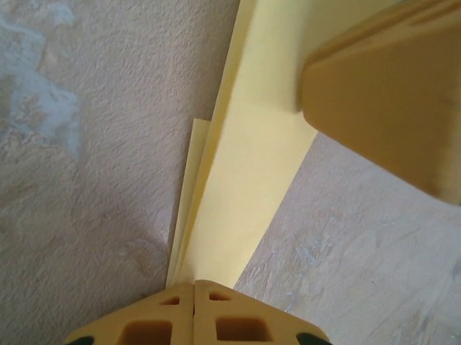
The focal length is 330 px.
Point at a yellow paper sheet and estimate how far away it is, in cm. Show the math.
Position in the image: (199, 132)
Endpoints: (174, 272), (201, 120)
Size in the image = sqrt((201 - 174)**2 + (272 - 120)**2) = 154 px
Actual size ~ 4.2 cm
Distance from the camera = focal length * actual size / size in the image = 330 * 4.2 / 154 = 9.0 cm
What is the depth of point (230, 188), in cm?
9.0
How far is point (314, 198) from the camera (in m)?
0.122
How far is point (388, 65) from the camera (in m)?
0.063
